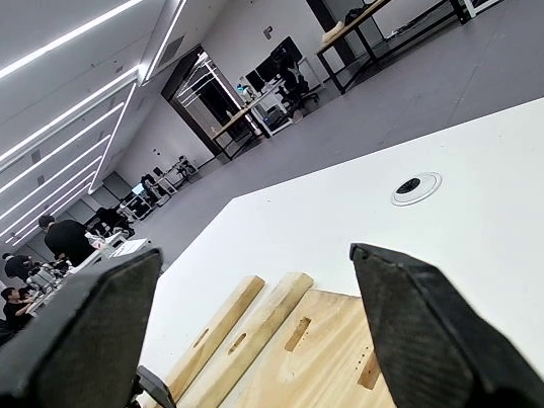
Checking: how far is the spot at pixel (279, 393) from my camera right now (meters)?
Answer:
0.230 meters or so.
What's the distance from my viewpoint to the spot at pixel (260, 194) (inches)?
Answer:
Roughly 30.2 inches.
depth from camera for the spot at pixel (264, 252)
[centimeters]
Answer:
Close to 51.2 centimeters.
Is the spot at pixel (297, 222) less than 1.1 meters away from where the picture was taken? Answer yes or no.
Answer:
Yes.
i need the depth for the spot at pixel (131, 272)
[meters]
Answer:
That's 0.076 meters.
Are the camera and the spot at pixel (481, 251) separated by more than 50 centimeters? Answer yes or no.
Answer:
No.
